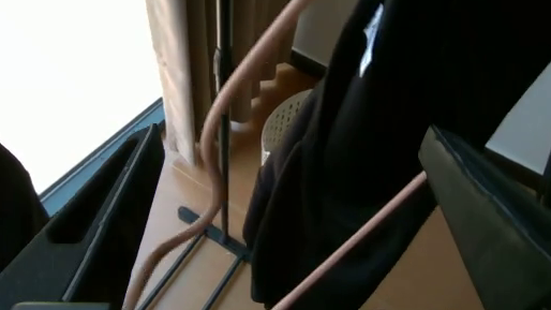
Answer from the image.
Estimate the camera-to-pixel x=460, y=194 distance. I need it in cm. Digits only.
13.0

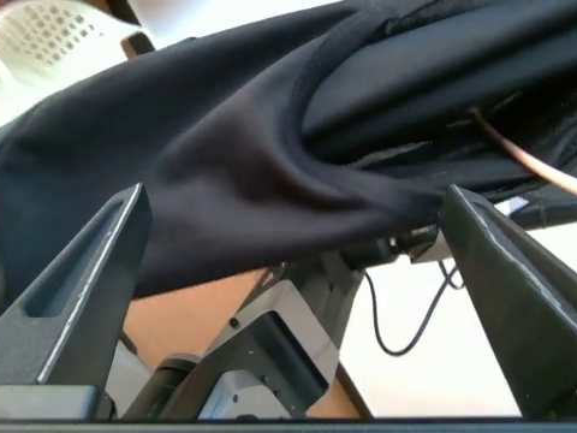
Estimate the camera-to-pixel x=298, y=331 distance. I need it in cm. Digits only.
46.7

